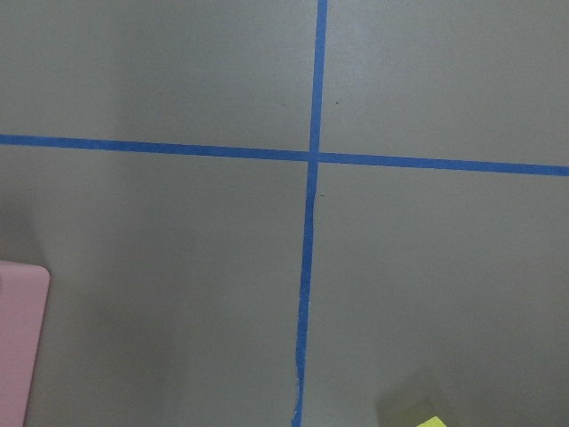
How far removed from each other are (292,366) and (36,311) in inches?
9.55

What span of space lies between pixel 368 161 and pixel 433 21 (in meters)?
0.16

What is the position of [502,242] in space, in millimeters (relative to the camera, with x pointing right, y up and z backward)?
(220, -31, -413)

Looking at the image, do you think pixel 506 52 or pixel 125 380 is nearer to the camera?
pixel 125 380

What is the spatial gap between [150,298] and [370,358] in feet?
0.73

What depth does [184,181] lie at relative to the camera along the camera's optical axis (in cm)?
40.6

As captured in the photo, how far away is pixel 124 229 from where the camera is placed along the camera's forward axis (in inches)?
15.78

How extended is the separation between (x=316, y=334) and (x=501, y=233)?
0.697 ft

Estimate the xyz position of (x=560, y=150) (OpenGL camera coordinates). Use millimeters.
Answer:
(284, 63, -421)

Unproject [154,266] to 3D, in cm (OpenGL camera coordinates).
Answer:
(-12.7, -5.3, -39.9)

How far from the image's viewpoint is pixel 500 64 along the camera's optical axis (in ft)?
1.40

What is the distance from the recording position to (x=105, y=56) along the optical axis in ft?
1.35

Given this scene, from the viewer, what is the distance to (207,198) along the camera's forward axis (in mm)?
406

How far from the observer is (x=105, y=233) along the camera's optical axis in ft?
1.31

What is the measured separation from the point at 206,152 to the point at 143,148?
6.2cm

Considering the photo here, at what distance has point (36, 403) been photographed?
15.15 inches

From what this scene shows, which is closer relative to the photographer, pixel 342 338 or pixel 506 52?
pixel 342 338

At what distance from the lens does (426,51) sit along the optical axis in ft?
1.39

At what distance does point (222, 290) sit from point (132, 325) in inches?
3.61

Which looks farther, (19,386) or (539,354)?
(539,354)

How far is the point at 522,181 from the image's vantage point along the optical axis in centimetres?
41.8
